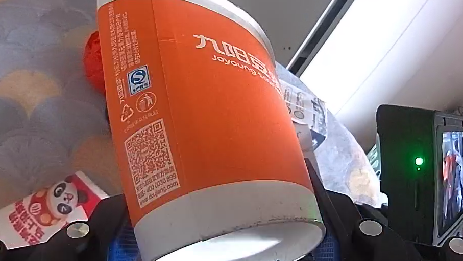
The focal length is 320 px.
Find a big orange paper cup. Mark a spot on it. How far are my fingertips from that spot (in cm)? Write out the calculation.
Where the fingertips would meet: pixel (225, 172), depth ≈ 13.1 cm
Big orange paper cup: pixel (196, 121), depth ≈ 8.7 cm
Forward = object depth − fingertip depth = 8.7 − 13.1 = -4.4 cm
Right of the fingertips ≈ -0.8 cm
Down from the fingertips ≈ -2.6 cm
Distance = √(forward² + right² + down²) = √((-4.4)² + (-0.8)² + (-2.6)²) = 5.2 cm
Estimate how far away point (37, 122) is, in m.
0.21
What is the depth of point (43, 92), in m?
0.23
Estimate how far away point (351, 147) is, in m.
0.36
